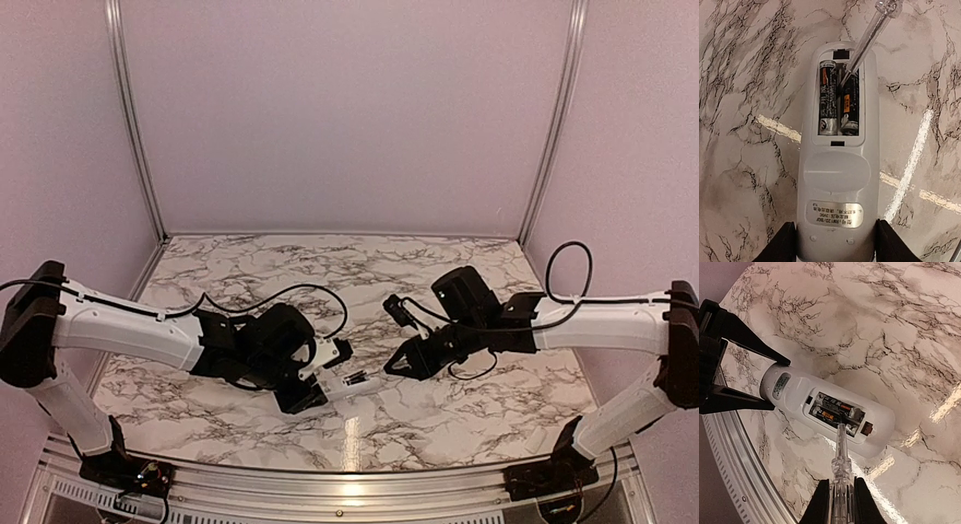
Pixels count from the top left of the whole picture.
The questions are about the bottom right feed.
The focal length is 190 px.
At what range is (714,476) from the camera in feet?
1.08

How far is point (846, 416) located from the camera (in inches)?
5.77

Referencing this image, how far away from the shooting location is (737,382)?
330mm

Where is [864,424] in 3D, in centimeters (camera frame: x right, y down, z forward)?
(2.6, 2.3, 14.0)

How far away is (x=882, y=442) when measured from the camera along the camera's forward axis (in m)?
0.14

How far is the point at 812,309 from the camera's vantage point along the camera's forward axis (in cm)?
26.9

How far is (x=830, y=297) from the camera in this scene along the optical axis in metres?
0.26

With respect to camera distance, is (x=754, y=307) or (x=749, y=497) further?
(x=754, y=307)

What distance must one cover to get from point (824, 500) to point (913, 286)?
24.4 centimetres

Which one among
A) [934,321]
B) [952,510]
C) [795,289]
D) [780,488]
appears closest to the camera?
[952,510]

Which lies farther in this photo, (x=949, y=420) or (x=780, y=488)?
(x=780, y=488)

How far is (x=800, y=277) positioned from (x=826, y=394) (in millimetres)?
268

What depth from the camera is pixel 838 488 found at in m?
0.09

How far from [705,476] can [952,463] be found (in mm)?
481

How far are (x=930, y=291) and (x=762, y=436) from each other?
0.31 meters

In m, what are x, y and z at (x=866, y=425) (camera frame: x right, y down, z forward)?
(0.028, 0.025, 0.140)

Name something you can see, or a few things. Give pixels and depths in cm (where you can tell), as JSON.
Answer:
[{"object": "thin clear-grey stick", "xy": [841, 453]}, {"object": "metal rail", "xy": [737, 481], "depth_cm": 28.6}]

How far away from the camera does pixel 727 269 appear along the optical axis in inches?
18.29
